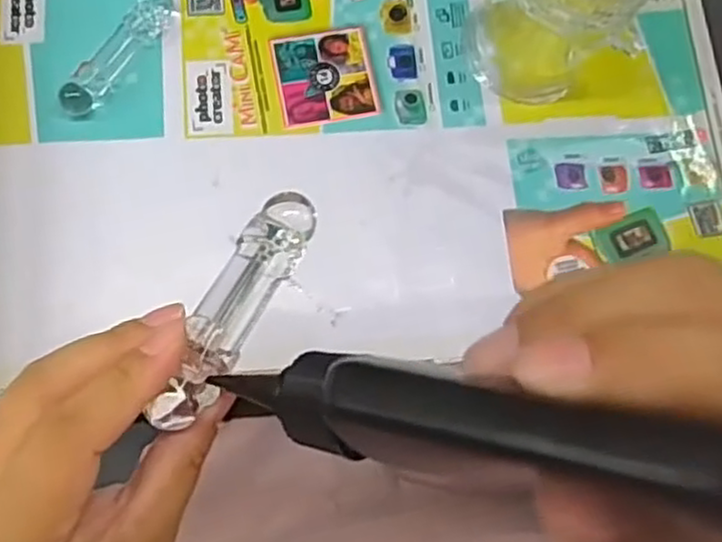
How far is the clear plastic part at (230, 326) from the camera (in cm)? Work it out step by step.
Endpoints: (302, 194), (159, 429)
Actual size ≈ 9.3 cm
Apparent size = √((302 − 159)² + (429 − 194)²) = 275 px
Focal length ≈ 720 px
Distance from the camera = focal length × actual size ÷ apparent size = 720 × 9.3 ÷ 275 = 24.3 cm
